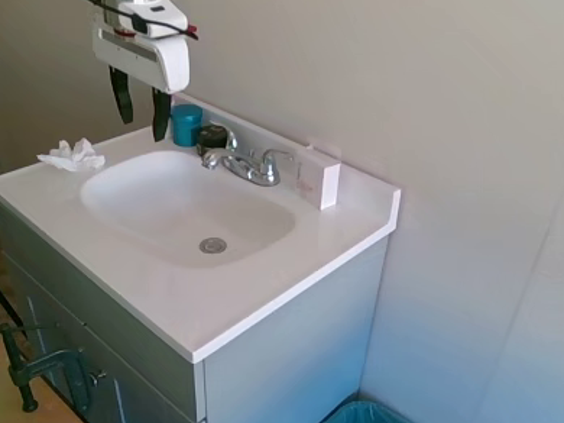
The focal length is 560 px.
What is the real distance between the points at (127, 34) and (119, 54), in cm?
5.7
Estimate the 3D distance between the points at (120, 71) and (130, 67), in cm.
5.3
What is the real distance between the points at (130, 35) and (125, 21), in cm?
3.0
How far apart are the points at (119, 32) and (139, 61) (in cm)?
4.7
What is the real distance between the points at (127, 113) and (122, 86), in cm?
4.9
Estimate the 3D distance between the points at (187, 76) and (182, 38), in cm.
5.1
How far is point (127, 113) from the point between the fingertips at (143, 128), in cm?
4.2
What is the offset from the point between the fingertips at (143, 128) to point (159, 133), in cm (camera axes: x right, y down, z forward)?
3.3, 1.6, -3.3
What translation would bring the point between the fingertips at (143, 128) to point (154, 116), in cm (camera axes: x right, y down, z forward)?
2.8, -0.6, -5.4
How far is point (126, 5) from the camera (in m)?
0.77
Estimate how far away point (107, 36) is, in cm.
86.6
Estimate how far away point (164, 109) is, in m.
0.87
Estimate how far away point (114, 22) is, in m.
0.79
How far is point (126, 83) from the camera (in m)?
0.91
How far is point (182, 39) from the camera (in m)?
0.80
